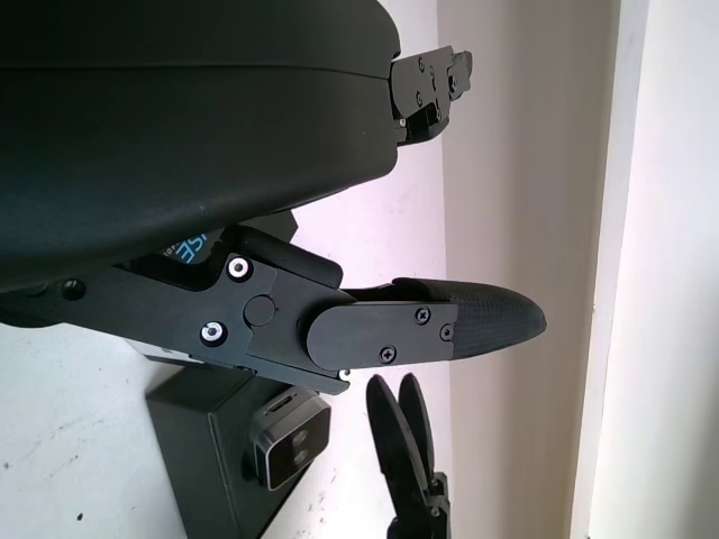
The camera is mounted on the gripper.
Please tell me the depth of the spot at pixel <36, 495> as seen from the camera. Roughly is fine. Answer in a sentence.
It's 13 cm away.
Between the spot at pixel <25, 404> and the spot at pixel <185, 402>, which is further from where the shot was taken? Answer in a sentence.
The spot at pixel <185, 402> is deeper.
How far away from the viewer does the spot at pixel <55, 355> sit? Roughly is fine. Tell me briefly.
Somewhere near 13 cm.
So how far away from us is the spot at pixel <172, 489> in this picture? Roughly is fine. Tell me briefly.
Roughly 17 cm.
